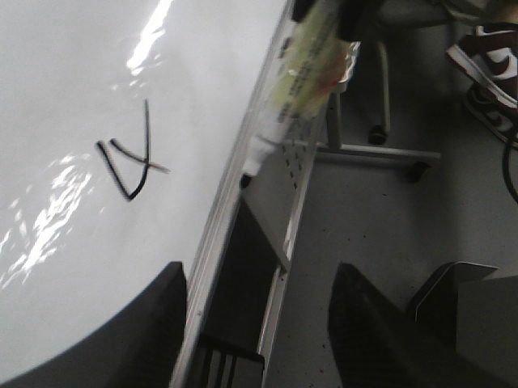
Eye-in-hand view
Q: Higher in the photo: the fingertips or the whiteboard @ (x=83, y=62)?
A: The whiteboard @ (x=83, y=62) is higher in the photo.
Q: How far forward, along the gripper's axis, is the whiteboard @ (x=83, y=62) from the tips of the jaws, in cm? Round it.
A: 18 cm ahead.
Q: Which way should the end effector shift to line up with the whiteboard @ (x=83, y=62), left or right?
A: From what I can see, left.
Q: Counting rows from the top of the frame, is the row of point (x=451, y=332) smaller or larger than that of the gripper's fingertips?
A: The row number is larger for point (x=451, y=332).
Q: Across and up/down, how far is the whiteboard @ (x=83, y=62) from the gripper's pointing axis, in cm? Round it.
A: The gripper should go 11 cm left and 5 cm up.
